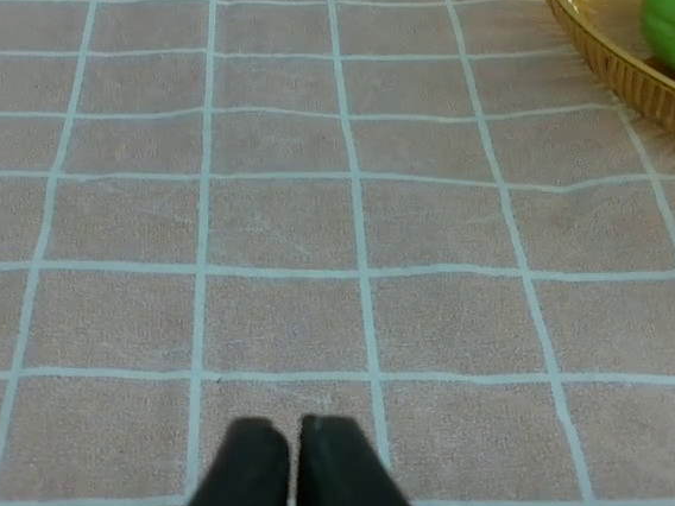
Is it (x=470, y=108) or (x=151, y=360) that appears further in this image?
(x=470, y=108)

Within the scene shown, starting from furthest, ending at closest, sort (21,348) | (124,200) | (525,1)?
(525,1) → (124,200) → (21,348)

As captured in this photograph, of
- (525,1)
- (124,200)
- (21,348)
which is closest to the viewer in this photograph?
(21,348)

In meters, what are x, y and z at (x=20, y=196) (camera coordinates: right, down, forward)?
(-0.098, -0.017, 0.326)

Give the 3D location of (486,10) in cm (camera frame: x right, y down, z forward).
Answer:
(5.9, -9.6, 42.5)

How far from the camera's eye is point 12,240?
12.29 inches

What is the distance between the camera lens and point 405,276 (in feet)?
1.02

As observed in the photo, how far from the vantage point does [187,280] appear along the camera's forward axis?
305mm

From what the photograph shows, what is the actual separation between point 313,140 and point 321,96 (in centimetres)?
2.6

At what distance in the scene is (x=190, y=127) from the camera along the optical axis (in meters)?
0.36

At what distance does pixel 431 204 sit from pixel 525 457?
9.5cm

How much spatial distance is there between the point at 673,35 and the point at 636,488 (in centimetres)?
17.4

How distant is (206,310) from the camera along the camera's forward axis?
0.973ft

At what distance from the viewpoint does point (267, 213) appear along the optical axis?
12.90 inches

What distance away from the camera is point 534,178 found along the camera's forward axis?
34.8 centimetres

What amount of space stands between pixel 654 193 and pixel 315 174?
4.22 inches

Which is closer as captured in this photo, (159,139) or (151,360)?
(151,360)

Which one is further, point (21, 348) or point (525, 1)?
point (525, 1)

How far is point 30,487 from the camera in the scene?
0.828 ft

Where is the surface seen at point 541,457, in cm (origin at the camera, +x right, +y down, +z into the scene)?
(5.0, 5.0, 26.9)

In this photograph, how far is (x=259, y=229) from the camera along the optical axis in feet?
1.06

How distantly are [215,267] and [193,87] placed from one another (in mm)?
92

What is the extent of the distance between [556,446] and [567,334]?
0.04 metres
